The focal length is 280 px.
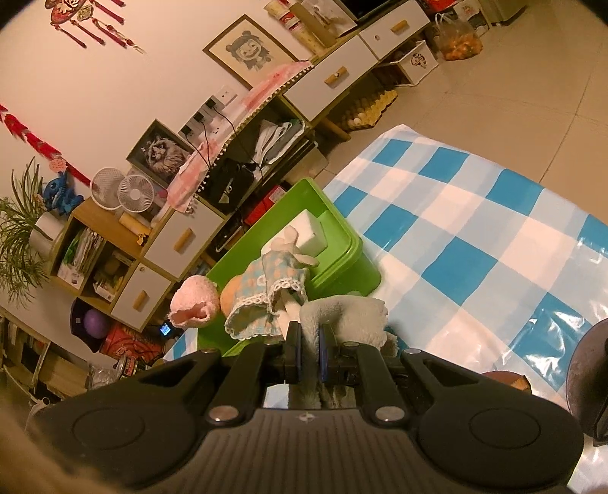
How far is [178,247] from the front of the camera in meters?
1.17

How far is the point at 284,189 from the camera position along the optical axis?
4.070ft

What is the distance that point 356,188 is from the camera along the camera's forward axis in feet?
1.38

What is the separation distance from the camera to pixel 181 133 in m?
1.17

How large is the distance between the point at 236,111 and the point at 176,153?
385mm

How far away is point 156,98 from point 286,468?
1490 mm

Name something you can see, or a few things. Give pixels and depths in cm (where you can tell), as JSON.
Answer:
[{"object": "limp grey plush toy", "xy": [344, 315]}, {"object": "green plastic bin", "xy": [304, 190], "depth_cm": 41.5}]

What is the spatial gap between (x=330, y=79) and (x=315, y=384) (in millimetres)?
1240

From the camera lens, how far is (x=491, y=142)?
66.3cm

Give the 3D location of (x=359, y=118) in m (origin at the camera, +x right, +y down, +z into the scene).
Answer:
(0.253, -0.693, 1.203)

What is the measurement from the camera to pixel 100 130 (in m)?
1.00

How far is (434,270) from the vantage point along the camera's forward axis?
0.824 feet

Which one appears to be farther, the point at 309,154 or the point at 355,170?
the point at 309,154

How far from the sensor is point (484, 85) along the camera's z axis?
2.585 feet

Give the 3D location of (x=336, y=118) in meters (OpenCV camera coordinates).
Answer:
(0.146, -0.706, 1.238)

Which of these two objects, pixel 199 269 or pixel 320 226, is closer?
pixel 320 226

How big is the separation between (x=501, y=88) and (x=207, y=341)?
3.977 feet

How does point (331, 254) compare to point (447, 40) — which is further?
point (447, 40)
